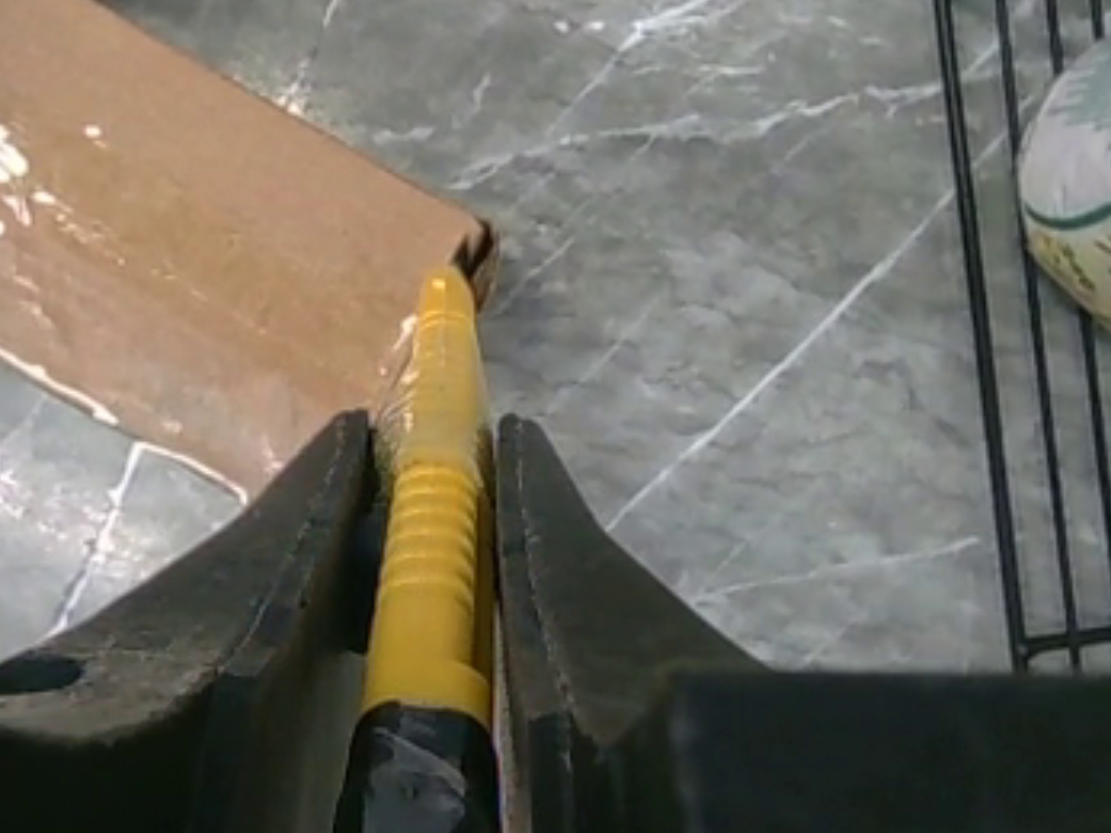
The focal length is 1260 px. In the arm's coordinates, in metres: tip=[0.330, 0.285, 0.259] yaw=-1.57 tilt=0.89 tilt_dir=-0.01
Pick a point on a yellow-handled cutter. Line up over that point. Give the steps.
Yellow-handled cutter: pixel (430, 494)
Spot straight below the gripper: (430, 450)
Offset right in the picture: about 0.001 m
Offset up in the picture: about -0.001 m
Picture right, in the arm's axes = (cos(yaw), sin(yaw)) = (cos(-1.57), sin(-1.57)) = (0.001, -1.000)
Picture up, in the arm's axes = (-sin(yaw), cos(yaw)) = (1.000, 0.001)
Move = offset right * picture right + offset up * picture up = 0.001 * (0.001, -1.000) + (-0.001) * (1.000, 0.001) = (-0.001, -0.001) m
Target = tip + move = (0.330, 0.285) + (-0.001, -0.001) = (0.329, 0.284) m
Distance to move = sqrt((-0.001)^2 + (-0.001)^2) = 0.001 m
Lined up already (within 0.02 m)? 0.001 < 0.02, so yes
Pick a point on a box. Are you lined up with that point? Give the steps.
Box: pixel (68, 206)
Spot straight below the gripper: (430, 450)
Offset right in the picture: about -0.062 m
Offset up in the picture: about 0.034 m
Picture right, in the arm's axes = (cos(yaw), sin(yaw)) = (cos(-1.57), sin(-1.57)) = (0.001, -1.000)
Picture up, in the arm's axes = (-sin(yaw), cos(yaw)) = (1.000, 0.001)
Move = offset right * picture right + offset up * picture up = -0.062 * (0.001, -1.000) + 0.034 * (1.000, 0.001) = (0.034, 0.062) m
Target = tip + move = (0.330, 0.285) + (0.034, 0.062) = (0.364, 0.347) m
Distance to move = sqrt(0.034^2 + 0.062^2) = 0.071 m
Lined up (within 0.02 m)? 0.071 >= 0.02, so no
